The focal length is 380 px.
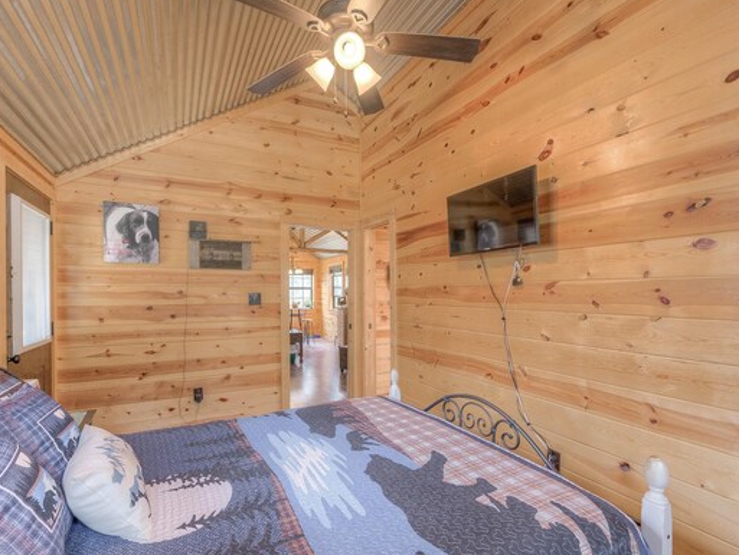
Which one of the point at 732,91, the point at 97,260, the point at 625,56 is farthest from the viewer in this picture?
the point at 97,260

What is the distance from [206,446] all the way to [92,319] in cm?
227

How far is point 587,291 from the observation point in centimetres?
210

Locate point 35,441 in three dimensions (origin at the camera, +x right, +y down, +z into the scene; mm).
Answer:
(-1072, 526, 1139)

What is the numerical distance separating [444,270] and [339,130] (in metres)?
2.19

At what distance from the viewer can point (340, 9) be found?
1780mm

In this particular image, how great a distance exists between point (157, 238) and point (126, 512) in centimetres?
285

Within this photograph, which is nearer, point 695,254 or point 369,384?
point 695,254

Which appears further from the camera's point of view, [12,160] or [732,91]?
[12,160]

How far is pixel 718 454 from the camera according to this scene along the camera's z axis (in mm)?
1595

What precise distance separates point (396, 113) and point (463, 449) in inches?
127

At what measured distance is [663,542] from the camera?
1.22 m

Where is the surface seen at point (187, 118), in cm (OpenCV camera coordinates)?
(-166, -144, 341)

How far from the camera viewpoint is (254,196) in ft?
12.5

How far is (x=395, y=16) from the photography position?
3.04 metres

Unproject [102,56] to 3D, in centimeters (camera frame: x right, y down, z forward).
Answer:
(-142, -117, 198)

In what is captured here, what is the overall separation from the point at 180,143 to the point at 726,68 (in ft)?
12.3

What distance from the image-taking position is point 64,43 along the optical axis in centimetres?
177

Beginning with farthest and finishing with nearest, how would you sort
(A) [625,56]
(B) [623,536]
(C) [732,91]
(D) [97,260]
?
(D) [97,260] → (A) [625,56] → (C) [732,91] → (B) [623,536]

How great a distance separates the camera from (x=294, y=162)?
4.01 m

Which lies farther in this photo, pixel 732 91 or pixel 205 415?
pixel 205 415

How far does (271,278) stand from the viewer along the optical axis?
12.7 feet

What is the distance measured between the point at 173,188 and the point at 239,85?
1101mm
